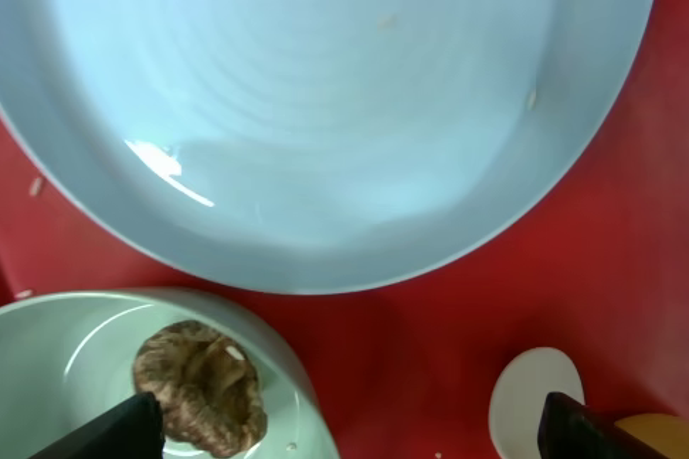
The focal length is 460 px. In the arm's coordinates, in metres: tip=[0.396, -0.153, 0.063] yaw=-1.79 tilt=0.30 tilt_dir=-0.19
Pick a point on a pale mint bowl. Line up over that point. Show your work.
Pale mint bowl: pixel (29, 373)
Spot straight below the gripper: (353, 321)
Error right in the picture: about -0.105 m
Error up in the picture: about -0.014 m
Picture right, in the arm's axes = (cos(yaw), sin(yaw)) = (cos(-1.79), sin(-1.79)) = (-0.217, -0.976)
Picture up, in the arm's axes = (-sin(yaw), cos(yaw)) = (0.976, -0.217)
Move = error right * picture right + error up * picture up = -0.105 * (-0.217, -0.976) + (-0.014) * (0.976, -0.217) = (0.009, 0.106) m
Goal = tip + move = (0.396, -0.153) + (0.009, 0.106) = (0.405, -0.047) m
Distance to move = sqrt(0.009^2 + 0.106^2) = 0.106 m
Lined up to begin with (within 0.02 m)? 0.106 >= 0.02, so no
